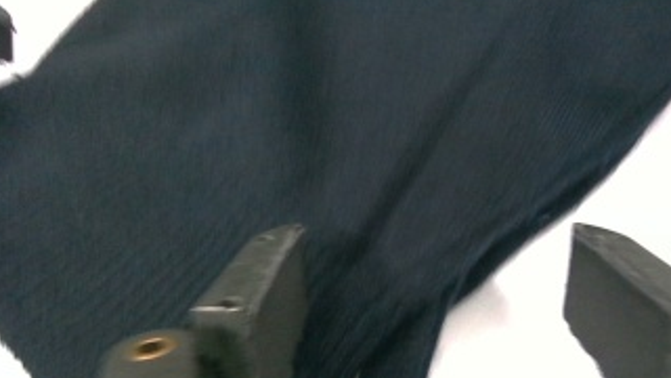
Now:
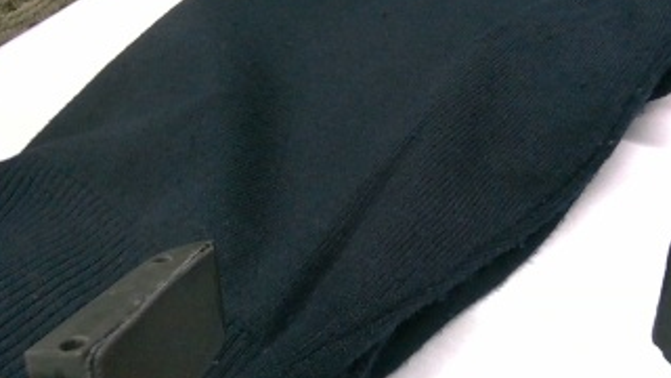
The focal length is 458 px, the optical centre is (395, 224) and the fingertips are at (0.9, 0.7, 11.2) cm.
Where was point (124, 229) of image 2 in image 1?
[166, 145]
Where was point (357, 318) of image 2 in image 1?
[451, 236]
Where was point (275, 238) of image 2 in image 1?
[342, 154]
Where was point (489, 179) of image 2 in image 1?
[577, 90]
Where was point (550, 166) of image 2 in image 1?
[639, 76]
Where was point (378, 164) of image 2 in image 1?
[453, 75]
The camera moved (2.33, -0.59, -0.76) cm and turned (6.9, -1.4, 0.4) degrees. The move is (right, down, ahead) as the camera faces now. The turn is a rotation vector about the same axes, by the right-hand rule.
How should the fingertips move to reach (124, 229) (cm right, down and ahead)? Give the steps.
In image 1: (166, 145)
Lens distortion: small
With the camera's turn undone = (166, 145) rotated by (-6.9, 1.4, -0.4) degrees = (182, 203)
Parallax in x = 182 - 124 = 58 px
Pixels from centre = 182 - 395 = -213 px
Depth = (focal length * move right - pixels from centre * move ahead) / parallax = (458 * 2.33 - (-213) * (-0.76)) / 58 = (1067.14 - 161.88) / 58 = 905.26 / 58 = 15.6 cm
Right of the camera = (x - centre x) * depth / focal length = (124 - 395) * 15.6 / 458 = -9.2 cm
Down from the camera = (y - centre y) * depth / focal length = (229 - 224) * 15.6 / 458 = 0.2 cm
Offset = (right, down, depth) - fingertips = (-9.2, 0.2, 15.6) - (0.9, 0.7, 11.2) = (-10.1, -0.5, 4.4) cm
Between the fingers? no
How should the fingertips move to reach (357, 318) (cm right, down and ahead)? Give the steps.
In image 1: (451, 236)
Lens distortion: small
With the camera's turn undone = (451, 236) rotated by (-6.9, 1.4, -0.4) degrees = (463, 291)
Parallax in x = 463 - 357 = 106 px
Pixels from centre = 463 - 395 = 68 px
Depth = (focal length * move right - pixels from centre * move ahead) / parallax = (458 * 2.33 - 68 * (-0.76)) / 106 = (1067.14 - (-51.68)) / 106 = 1118.82 / 106 = 10.6 cm
Right of the camera = (x - centre x) * depth / focal length = (357 - 395) * 10.6 / 458 = -0.9 cm
Down from the camera = (y - centre y) * depth / focal length = (318 - 224) * 10.6 / 458 = 2.2 cm
Offset = (right, down, depth) - fingertips = (-0.9, 2.2, 10.6) - (0.9, 0.7, 11.2) = (-1.8, 1.5, -0.6) cm
Between the fingers? maybe
